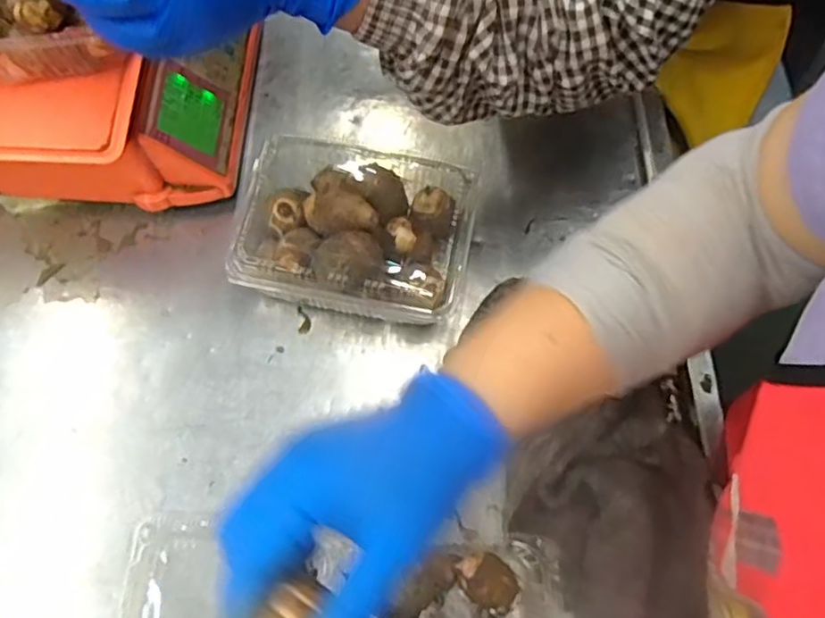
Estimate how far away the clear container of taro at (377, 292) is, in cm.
51.9
